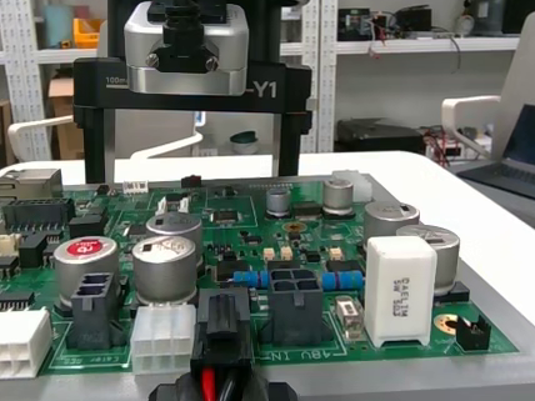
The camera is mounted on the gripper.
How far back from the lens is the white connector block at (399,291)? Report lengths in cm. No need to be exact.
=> 12 cm
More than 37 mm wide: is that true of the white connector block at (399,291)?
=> no
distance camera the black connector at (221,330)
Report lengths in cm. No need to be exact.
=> 11 cm
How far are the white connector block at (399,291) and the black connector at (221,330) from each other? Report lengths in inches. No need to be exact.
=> 2 in
